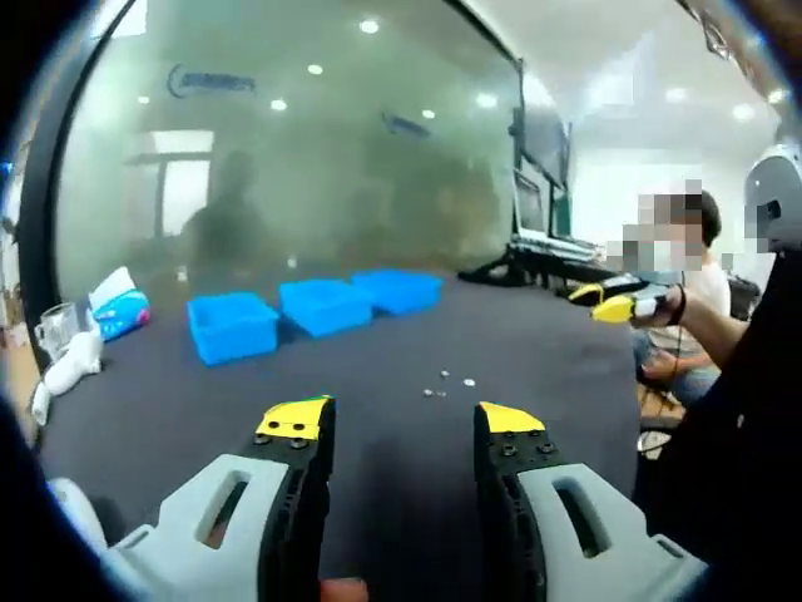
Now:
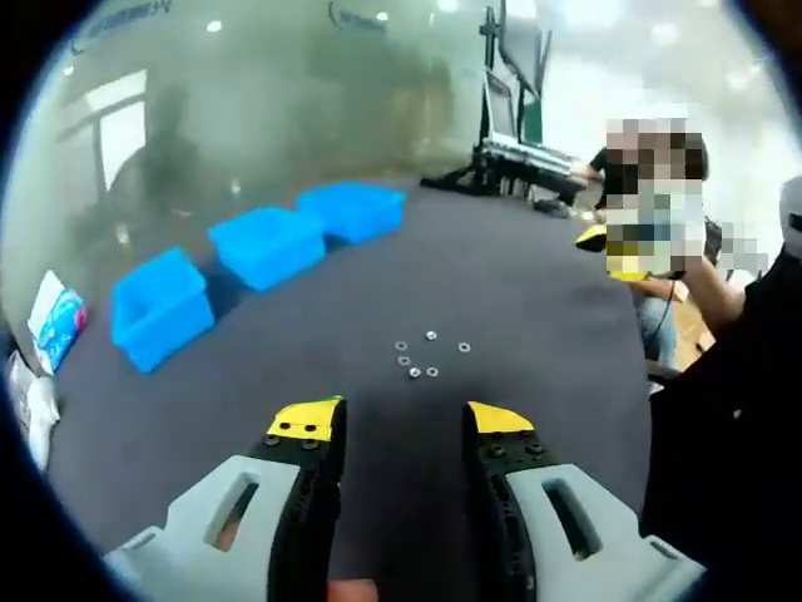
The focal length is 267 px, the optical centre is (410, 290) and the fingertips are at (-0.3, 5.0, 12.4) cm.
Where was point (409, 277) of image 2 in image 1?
[437, 339]
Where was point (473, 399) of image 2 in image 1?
[484, 401]
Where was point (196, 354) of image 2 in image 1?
[256, 363]
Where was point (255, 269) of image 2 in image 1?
[314, 316]
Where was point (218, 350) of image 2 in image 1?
[276, 364]
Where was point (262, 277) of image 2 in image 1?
[318, 325]
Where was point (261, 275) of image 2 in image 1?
[318, 323]
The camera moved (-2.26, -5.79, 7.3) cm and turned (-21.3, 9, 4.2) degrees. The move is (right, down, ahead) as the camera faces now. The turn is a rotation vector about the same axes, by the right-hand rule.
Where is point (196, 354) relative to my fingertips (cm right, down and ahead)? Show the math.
In image 1: (256, 363)
Lens distortion: large, but it mostly cancels out here
Without the rotation = (256, 363) rotated by (21.3, -9, -4.2) degrees = (205, 278)
Parallax in y = 278 - 354 = -76 px
Pixels from centre = 278 - 290 = -12 px
Depth = (focal length * move down - pixels from centre * move ahead) / parallax = (267 * (-5.79) - (-12) * 7.3) / (-76) = (-1545.93 - (-87.6)) / (-76) = -1458.33 / (-76) = 19.2 cm
Right of the camera ≈ -20.9 cm
Down from the camera ≈ 6.2 cm
From the fingertips = (right, down, depth) - fingertips = (-20.9, 6.2, 19.2) - (-0.3, 5.0, 12.4) = (-20.6, 1.2, 6.8) cm
Would the fingertips close on that exact spot? no
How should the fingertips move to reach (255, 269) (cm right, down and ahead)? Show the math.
In image 1: (314, 316)
Lens distortion: too large to triangulate
Depth by eye ≈ 25.9 cm
Right of the camera ≈ -17.2 cm
Down from the camera ≈ -2.4 cm
From the fingertips = (right, down, depth) - fingertips = (-17.2, -2.4, 25.9) - (-0.3, 5.0, 12.4) = (-16.9, -7.4, 13.5) cm
Would the fingertips close on that exact spot? no
